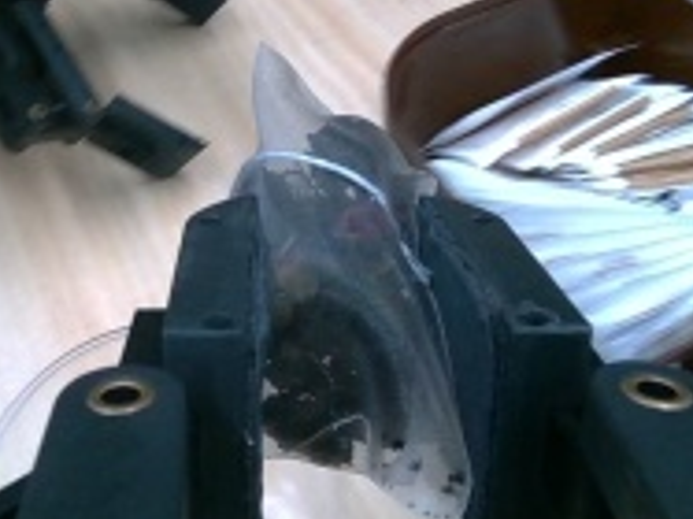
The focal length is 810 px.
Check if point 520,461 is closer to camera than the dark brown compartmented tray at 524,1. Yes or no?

Yes

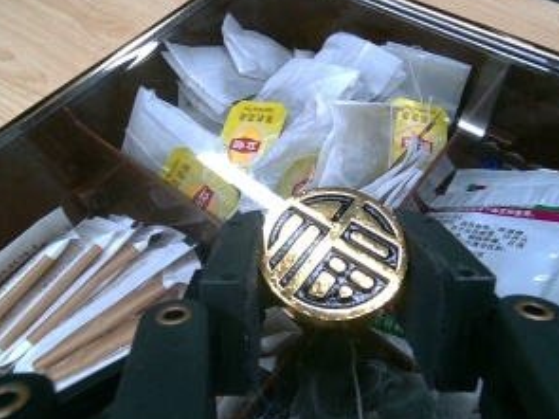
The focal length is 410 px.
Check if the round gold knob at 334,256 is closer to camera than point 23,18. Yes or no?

Yes

